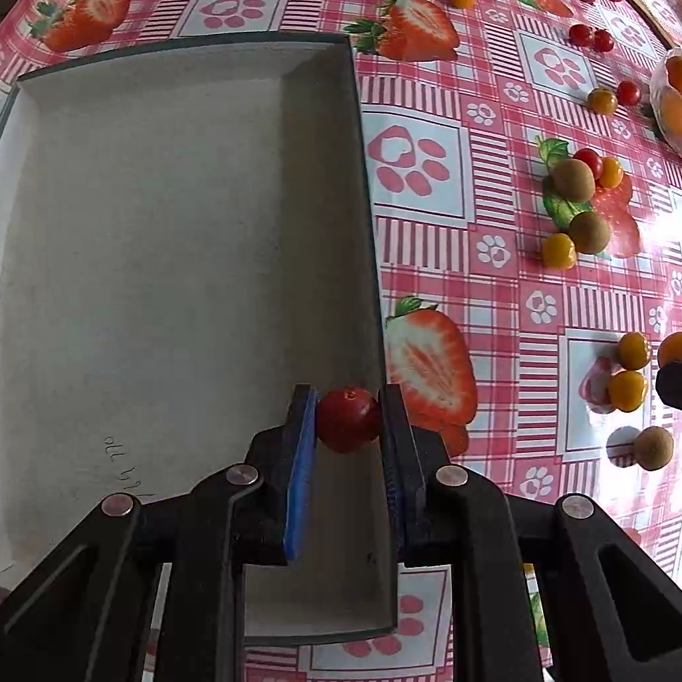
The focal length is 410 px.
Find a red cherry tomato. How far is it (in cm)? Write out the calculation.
Location: (345, 414)
Opposite edges: (348, 387), (348, 453)
Size in pixels = 453 - 387 = 66 px
Actual size: about 2.0 cm
Depth = focal length * actual size / size in pixels = 410 * 2.0 / 66 = 12.4 cm
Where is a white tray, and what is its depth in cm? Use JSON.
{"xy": [169, 258], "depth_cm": 18.5}
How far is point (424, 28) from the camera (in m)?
0.250
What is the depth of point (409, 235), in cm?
20.6
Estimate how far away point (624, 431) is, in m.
0.192
